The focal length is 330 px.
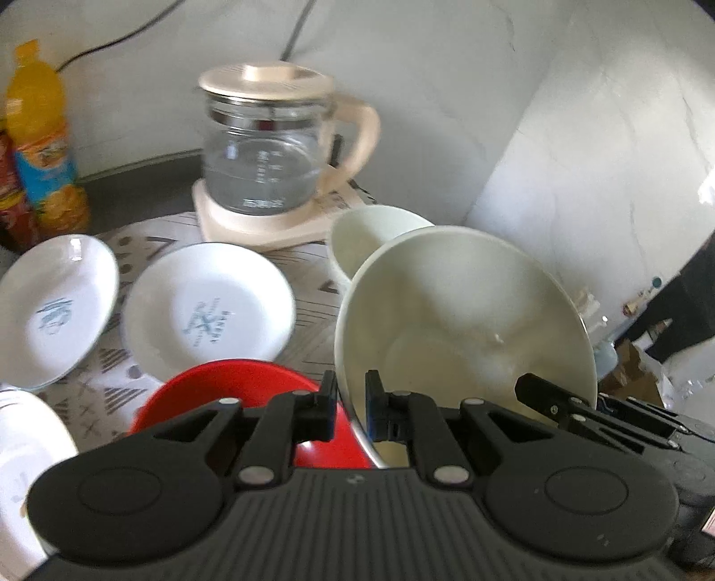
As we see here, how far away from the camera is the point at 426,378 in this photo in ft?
0.65

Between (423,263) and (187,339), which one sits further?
(187,339)

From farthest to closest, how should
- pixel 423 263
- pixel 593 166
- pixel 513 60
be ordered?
pixel 593 166, pixel 513 60, pixel 423 263

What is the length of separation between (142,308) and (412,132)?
605 mm

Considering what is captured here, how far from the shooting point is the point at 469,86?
1.928ft

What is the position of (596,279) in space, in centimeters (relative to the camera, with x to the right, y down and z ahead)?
(64.1, -5.2, 71.1)

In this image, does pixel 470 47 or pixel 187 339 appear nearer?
pixel 187 339

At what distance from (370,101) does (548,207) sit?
575 millimetres

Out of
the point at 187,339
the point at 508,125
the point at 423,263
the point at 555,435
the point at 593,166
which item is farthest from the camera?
the point at 508,125

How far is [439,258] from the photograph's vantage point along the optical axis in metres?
0.19

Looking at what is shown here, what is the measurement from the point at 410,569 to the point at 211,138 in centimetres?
37.8

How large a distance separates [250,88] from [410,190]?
23.22 inches

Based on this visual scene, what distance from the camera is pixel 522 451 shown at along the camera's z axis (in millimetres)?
63

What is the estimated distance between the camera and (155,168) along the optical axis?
0.40m

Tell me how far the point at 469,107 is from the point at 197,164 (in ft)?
1.95

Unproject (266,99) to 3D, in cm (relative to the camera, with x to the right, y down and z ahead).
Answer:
(-8.1, -18.4, 26.0)

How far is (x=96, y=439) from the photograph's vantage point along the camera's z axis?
0.22m

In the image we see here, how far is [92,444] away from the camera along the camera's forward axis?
0.699ft

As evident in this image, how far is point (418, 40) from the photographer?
17.68 inches

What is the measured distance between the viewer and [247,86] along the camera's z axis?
0.862 feet

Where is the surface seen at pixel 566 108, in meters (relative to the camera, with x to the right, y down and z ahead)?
(0.549, -0.491, 0.624)

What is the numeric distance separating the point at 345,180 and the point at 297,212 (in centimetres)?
8.9
